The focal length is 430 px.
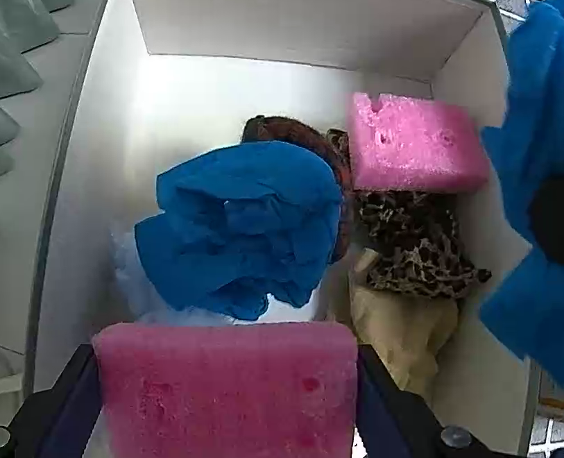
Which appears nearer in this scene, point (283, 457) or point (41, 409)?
point (41, 409)

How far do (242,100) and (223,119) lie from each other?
0.057ft

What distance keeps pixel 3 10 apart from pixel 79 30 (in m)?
0.23

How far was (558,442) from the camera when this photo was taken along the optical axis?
0.24 m

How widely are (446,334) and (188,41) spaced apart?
0.23m

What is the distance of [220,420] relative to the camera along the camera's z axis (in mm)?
101

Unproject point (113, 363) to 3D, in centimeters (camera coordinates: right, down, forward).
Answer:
(-4.3, 3.5, 10.1)

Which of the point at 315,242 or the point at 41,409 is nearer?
the point at 41,409

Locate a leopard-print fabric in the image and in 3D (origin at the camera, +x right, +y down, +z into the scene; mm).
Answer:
(415, 248), at (69, 10, 214)

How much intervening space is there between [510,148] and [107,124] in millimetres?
181

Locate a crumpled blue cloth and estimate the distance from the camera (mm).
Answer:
(242, 227), 153 mm

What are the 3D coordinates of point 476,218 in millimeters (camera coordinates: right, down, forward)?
(105, -6, 214)

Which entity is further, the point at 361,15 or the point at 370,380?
the point at 361,15

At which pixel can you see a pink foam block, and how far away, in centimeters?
(227,398), 10.2 centimeters

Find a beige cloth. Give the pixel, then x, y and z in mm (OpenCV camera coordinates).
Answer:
[402,333], at (61, 51, 204)

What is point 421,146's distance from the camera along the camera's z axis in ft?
0.66

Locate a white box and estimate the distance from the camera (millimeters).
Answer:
(304, 5), 216 millimeters

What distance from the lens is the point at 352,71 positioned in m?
0.28

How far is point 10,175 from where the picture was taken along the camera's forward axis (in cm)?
78.2

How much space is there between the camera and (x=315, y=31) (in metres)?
0.24

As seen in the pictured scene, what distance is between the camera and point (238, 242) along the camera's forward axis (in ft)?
0.52

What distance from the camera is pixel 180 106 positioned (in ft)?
0.84
